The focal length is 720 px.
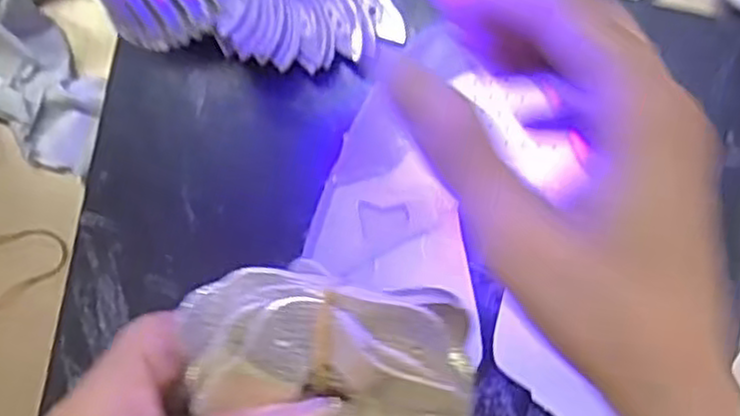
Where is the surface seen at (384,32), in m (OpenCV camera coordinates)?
(0.009, -0.080, 0.350)

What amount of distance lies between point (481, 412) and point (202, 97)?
19.3 centimetres

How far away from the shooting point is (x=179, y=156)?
356 mm

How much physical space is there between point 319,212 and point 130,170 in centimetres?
9.0

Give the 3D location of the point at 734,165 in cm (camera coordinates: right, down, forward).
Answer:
(17.1, -2.1, 32.1)

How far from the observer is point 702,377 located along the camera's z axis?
173 mm

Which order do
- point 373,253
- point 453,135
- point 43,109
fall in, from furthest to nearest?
point 43,109, point 373,253, point 453,135

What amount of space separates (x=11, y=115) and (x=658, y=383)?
32.8cm

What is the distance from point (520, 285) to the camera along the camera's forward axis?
0.19 metres

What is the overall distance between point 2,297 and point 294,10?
0.20m

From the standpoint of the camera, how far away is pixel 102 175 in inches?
14.17

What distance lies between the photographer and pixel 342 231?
0.33 meters

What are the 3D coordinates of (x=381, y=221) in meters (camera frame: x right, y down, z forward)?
(0.007, 0.007, 0.333)

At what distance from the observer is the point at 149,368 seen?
23.2cm

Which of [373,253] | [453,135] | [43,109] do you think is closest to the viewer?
[453,135]

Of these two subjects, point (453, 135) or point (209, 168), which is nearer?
point (453, 135)

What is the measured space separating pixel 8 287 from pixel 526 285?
0.953 feet

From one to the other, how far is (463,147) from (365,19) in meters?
0.17

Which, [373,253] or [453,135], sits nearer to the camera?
[453,135]

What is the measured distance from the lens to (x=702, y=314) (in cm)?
17.5

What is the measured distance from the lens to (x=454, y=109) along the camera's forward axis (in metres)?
0.20

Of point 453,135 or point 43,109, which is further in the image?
point 43,109

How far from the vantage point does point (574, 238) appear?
0.18m
